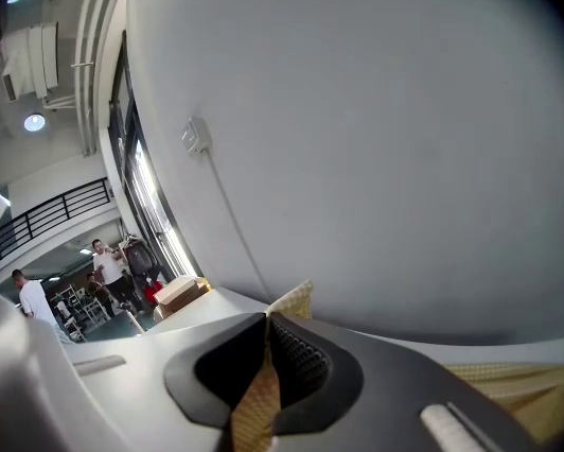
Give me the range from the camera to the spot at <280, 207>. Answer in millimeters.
Roughly 333 millimeters from the viewpoint.

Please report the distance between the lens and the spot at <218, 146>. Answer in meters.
Somewhere near 0.369 meters.

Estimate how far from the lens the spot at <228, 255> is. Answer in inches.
Maybe 20.1 inches.

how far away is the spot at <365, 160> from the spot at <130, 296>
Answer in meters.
About 4.384 meters, straight-line.

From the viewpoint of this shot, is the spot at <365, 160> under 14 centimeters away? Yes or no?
no

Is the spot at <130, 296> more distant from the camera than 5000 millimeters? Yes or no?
no

